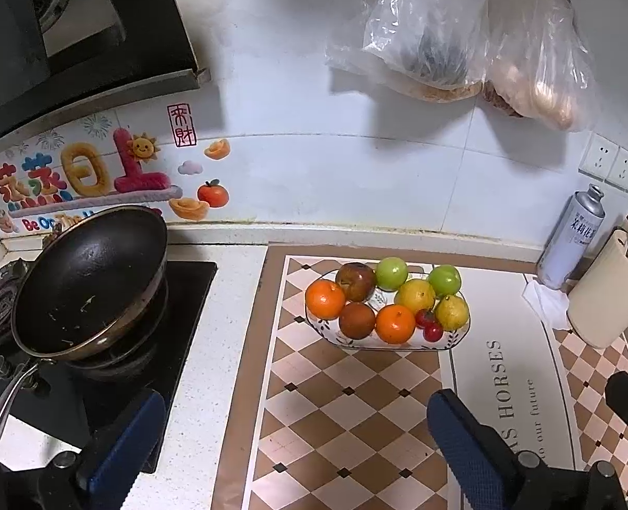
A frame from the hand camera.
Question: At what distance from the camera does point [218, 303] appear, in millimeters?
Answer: Around 546 mm.

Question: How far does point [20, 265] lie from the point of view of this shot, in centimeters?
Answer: 54.6 cm from the camera.

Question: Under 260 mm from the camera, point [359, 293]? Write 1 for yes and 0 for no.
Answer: 0

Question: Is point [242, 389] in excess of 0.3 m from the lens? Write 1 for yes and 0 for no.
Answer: 1

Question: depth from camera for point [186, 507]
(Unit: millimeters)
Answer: Maybe 295 mm.

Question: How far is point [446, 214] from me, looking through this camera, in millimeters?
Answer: Roughly 593 mm from the viewpoint.

